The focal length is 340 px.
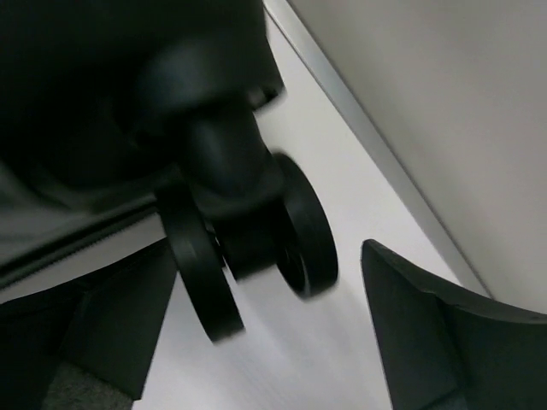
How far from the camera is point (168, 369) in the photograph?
0.776 ft

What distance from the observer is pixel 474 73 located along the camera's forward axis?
0.21 meters

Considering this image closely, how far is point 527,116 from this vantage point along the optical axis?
0.20 m

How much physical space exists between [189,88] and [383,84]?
0.799 ft

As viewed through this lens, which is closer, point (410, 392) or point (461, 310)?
point (461, 310)

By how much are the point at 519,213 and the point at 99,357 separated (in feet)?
0.93

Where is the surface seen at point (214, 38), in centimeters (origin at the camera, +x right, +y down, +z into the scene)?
(-1.5, -3.7, 7.6)

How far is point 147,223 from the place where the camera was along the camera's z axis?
0.782 feet

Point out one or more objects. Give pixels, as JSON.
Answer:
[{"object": "black twin wheel", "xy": [295, 231]}]

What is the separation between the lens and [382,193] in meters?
0.30

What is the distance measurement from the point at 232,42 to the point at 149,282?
0.275ft

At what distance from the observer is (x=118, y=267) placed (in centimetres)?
10.3

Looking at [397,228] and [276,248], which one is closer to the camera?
[276,248]

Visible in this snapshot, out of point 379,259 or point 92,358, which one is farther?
point 379,259

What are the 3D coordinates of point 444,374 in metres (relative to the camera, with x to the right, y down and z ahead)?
(0.036, 0.037, 0.072)

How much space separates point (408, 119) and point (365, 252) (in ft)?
0.60

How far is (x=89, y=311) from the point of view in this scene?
8.1 cm

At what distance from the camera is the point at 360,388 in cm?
27.9
